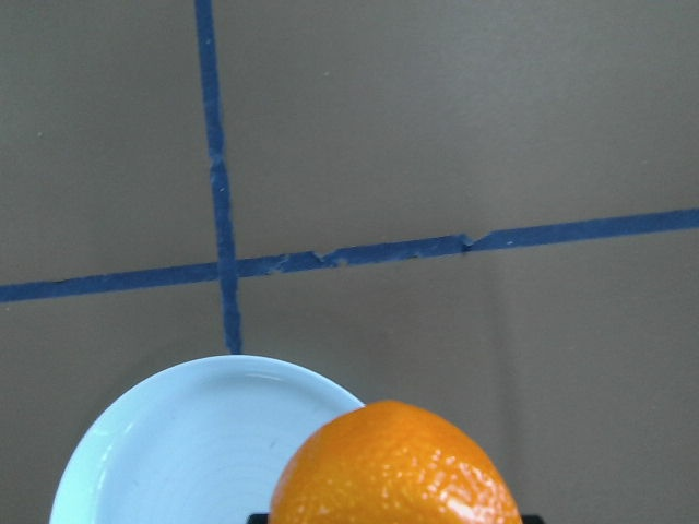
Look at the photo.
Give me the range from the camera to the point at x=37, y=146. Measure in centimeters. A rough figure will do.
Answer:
Approx. 29 centimeters
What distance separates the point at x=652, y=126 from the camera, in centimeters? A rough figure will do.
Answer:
Approx. 26 centimeters
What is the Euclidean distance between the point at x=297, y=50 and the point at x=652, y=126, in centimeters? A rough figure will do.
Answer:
Approx. 19 centimeters
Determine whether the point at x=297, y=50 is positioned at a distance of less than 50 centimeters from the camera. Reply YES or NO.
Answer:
YES
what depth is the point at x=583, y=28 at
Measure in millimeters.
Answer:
Approx. 267 millimeters
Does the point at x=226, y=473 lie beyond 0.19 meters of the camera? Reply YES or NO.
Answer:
YES
